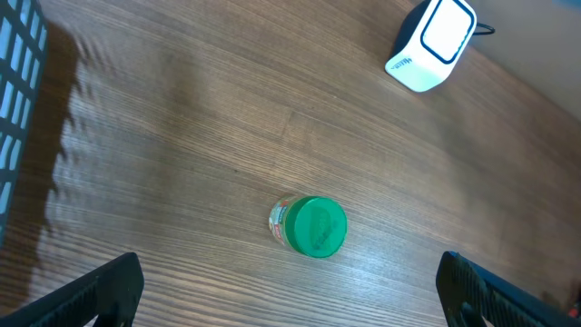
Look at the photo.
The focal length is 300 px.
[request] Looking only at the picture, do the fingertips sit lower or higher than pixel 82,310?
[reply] In the picture, the fingertips appear higher than pixel 82,310.
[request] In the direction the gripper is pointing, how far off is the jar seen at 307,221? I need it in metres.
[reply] About 0.180 metres.
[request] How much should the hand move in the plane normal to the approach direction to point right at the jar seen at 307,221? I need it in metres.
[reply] To line the gripper up with the jar seen at 307,221 in its own frame, it should move 0.017 metres right and 0.117 metres down.
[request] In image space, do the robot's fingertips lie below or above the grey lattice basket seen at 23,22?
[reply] In the image, the robot's fingertips are below the grey lattice basket seen at 23,22.
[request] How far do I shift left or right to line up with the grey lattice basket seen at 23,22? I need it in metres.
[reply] Roughly 0.203 metres left for the grey lattice basket seen at 23,22.
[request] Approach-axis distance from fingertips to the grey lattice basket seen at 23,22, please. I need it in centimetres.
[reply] Looks like 17.5 centimetres.
